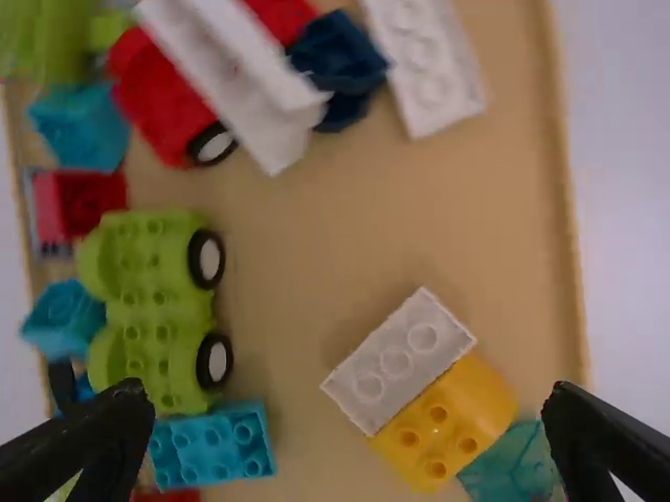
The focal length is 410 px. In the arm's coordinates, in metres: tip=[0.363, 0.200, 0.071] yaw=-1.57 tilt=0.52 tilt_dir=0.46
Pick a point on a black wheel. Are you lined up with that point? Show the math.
Black wheel: at (215, 143)
Spot straight below the gripper: (393, 335)
Error right in the picture ≈ -0.079 m
Error up in the picture ≈ 0.085 m
Picture right, in the arm's axes = (cos(yaw), sin(yaw)) = (cos(-1.57), sin(-1.57)) = (0.001, -1.000)
Picture up, in the arm's axes = (-sin(yaw), cos(yaw)) = (1.000, 0.001)
Move = error right × picture right + error up × picture up = -0.079 × (0.001, -1.000) + 0.085 × (1.000, 0.001) = (0.085, 0.079) m
New position = tip + move = (0.363, 0.200) + (0.085, 0.079) = (0.448, 0.279) m
Length of the move = √(0.085² + 0.079²) = 0.116 m
Lined up (within 0.02 m)? 0.116 ≥ 0.02, so no
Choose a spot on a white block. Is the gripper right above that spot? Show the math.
White block: at (417, 344)
Spot straight below the gripper: (393, 335)
Error right in the picture ≈ 0.009 m
Error up in the picture ≈ -0.003 m
Picture right, in the arm's axes = (cos(yaw), sin(yaw)) = (cos(-1.57), sin(-1.57)) = (0.001, -1.000)
Picture up, in the arm's axes = (-sin(yaw), cos(yaw)) = (1.000, 0.001)
Move = error right × picture right + error up × picture up = 0.009 × (0.001, -1.000) + (-0.003) × (1.000, 0.001) = (-0.003, -0.009) m
New position = tip + move = (0.363, 0.200) + (-0.003, -0.009) = (0.360, 0.191) m
Length of the move = √((-0.003)² + (-0.009)²) = 0.009 m
Lined up (within 0.02 m)? 0.009 < 0.02, so yes
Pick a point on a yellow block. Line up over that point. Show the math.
Yellow block: at (462, 413)
Spot straight below the gripper: (393, 335)
Error right in the picture ≈ 0.028 m
Error up in the picture ≈ -0.029 m
Picture right, in the arm's axes = (cos(yaw), sin(yaw)) = (cos(-1.57), sin(-1.57)) = (0.001, -1.000)
Picture up, in the arm's axes = (-sin(yaw), cos(yaw)) = (1.000, 0.001)
Move = error right × picture right + error up × picture up = 0.028 × (0.001, -1.000) + (-0.029) × (1.000, 0.001) = (-0.029, -0.028) m
New position = tip + move = (0.363, 0.200) + (-0.029, -0.028) = (0.334, 0.172) m
Length of the move = √((-0.029)² + (-0.028)²) = 0.040 m
Lined up before moving (within 0.02 m)? 0.040 ≥ 0.02, so no
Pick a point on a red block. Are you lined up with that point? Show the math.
Red block: at (73, 199)
Spot straight below the gripper: (393, 335)
Error right in the picture ≈ -0.150 m
Error up in the picture ≈ 0.062 m
Picture right, in the arm's axes = (cos(yaw), sin(yaw)) = (cos(-1.57), sin(-1.57)) = (0.001, -1.000)
Picture up, in the arm's axes = (-sin(yaw), cos(yaw)) = (1.000, 0.001)
Move = error right × picture right + error up × picture up = -0.150 × (0.001, -1.000) + 0.062 × (1.000, 0.001) = (0.062, 0.150) m
New position = tip + move = (0.363, 0.200) + (0.062, 0.150) = (0.425, 0.350) m
Length of the move = √(0.062² + 0.150²) = 0.162 m
Lined up (within 0.02 m)? 0.162 ≥ 0.02, so no
